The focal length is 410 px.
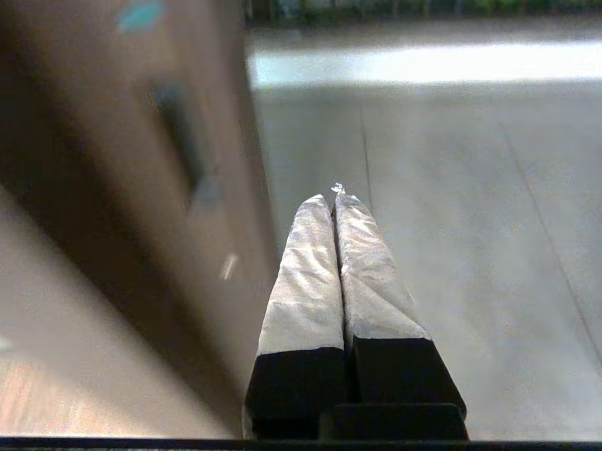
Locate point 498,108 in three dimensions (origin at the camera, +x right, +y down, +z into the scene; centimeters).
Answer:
(84.6, -50.2, 175.8)

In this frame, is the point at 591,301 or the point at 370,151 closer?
the point at 591,301

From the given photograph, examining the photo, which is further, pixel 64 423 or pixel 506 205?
pixel 506 205

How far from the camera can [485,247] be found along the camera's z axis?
1369 mm

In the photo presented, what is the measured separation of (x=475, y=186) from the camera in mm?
1518

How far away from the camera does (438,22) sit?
5.435 ft

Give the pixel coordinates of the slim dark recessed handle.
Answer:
(181, 137)

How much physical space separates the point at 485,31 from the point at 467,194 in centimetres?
67.9

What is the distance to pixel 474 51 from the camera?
1.67m

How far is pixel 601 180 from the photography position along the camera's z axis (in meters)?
1.51

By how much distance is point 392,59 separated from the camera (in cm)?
169.9

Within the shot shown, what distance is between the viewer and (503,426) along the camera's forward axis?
1.05 metres

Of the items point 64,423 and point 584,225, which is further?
point 584,225

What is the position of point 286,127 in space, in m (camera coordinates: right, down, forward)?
(-0.064, -0.413, 1.723)

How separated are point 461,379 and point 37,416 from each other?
1187 millimetres

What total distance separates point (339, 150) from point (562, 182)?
839 mm

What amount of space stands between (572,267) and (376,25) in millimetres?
1160

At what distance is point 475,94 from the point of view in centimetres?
180.8
